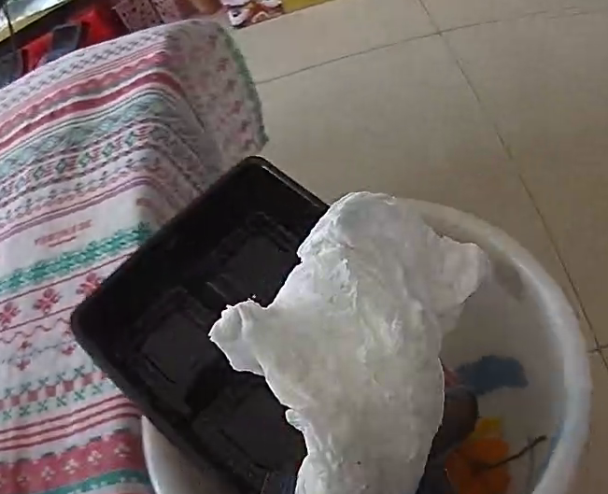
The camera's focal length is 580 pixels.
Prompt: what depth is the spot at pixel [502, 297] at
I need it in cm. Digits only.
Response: 26.0

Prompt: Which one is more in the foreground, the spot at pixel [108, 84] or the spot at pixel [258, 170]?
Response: spot at pixel [258, 170]

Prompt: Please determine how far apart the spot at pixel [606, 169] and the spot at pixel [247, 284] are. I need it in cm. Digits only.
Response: 55.7

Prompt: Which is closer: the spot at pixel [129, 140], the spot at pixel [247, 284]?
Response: spot at pixel [247, 284]

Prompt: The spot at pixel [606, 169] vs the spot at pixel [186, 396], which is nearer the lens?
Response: spot at pixel [186, 396]

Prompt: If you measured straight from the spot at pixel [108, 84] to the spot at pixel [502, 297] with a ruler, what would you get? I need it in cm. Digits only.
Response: 33.8

